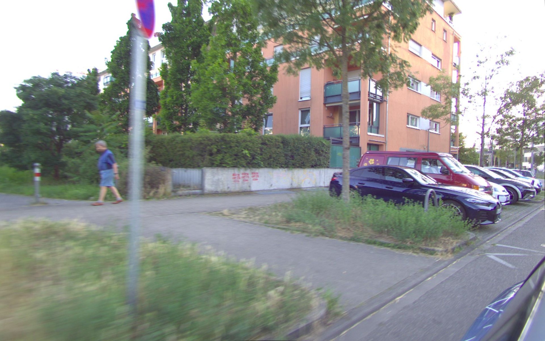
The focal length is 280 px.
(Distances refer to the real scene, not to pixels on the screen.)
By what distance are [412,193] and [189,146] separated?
317 inches

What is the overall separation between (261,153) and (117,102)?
62.5 feet

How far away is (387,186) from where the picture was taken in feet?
27.0

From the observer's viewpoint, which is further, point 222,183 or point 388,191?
point 222,183

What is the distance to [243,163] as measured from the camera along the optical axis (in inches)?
458

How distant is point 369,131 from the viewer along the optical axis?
1783 centimetres

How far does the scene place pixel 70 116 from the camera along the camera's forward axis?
1212 centimetres

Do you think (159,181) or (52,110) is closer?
(159,181)

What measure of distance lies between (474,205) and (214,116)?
11.1m

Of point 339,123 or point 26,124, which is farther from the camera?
point 339,123

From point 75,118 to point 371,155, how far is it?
12603 millimetres

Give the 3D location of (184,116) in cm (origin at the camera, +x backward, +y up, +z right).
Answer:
(-1941, 335, -580)

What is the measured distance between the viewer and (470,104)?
14.5 meters

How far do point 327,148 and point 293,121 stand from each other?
6.43 metres

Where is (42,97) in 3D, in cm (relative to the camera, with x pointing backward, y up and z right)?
(-1102, 261, -886)

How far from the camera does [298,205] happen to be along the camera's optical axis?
721 cm

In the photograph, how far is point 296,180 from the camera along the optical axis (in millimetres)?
13748

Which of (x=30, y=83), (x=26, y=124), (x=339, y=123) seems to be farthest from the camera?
(x=339, y=123)

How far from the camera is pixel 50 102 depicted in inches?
439

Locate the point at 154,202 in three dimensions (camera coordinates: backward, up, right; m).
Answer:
(-8.24, -1.00, -3.34)

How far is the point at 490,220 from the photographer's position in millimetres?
6729

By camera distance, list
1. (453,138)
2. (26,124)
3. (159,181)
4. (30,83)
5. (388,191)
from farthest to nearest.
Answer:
(453,138), (30,83), (26,124), (159,181), (388,191)

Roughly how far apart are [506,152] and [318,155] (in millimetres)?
45117
